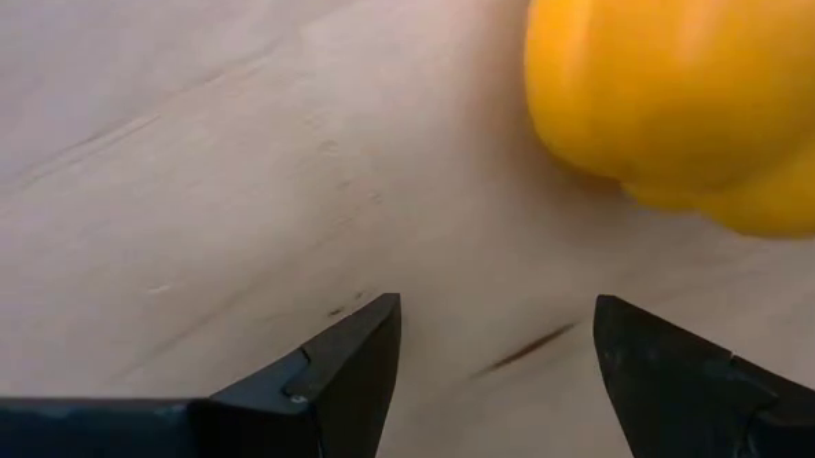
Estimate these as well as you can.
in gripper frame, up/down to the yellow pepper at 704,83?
up 5.4 centimetres

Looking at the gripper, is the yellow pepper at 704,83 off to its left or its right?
right

